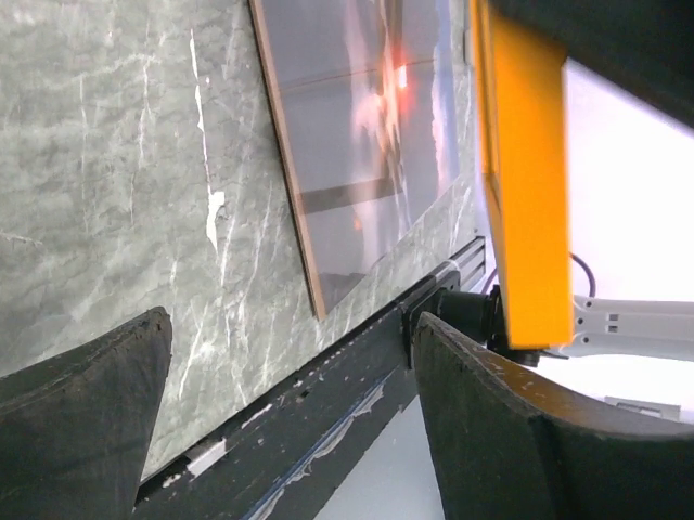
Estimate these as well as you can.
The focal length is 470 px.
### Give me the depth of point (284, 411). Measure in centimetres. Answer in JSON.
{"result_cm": 32.6}

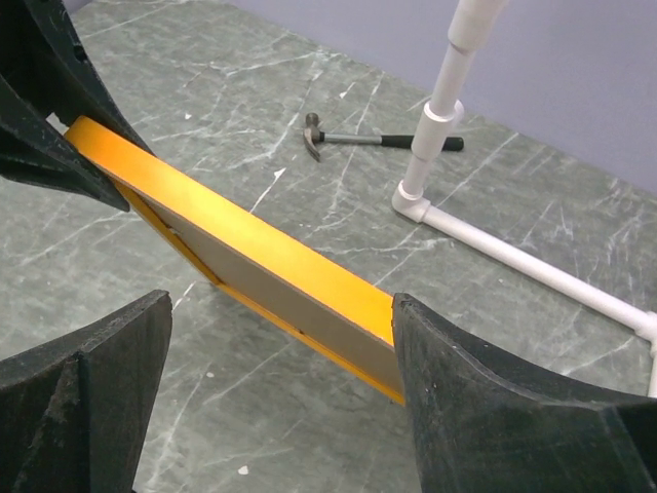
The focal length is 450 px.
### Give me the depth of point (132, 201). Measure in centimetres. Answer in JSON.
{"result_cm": 28.5}

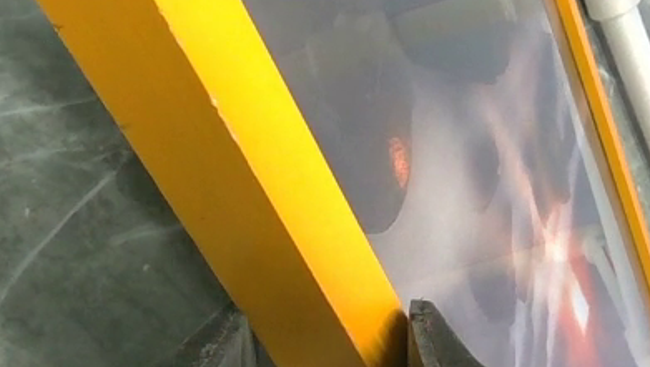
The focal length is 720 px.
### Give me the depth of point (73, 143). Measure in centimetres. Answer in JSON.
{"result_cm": 24.5}

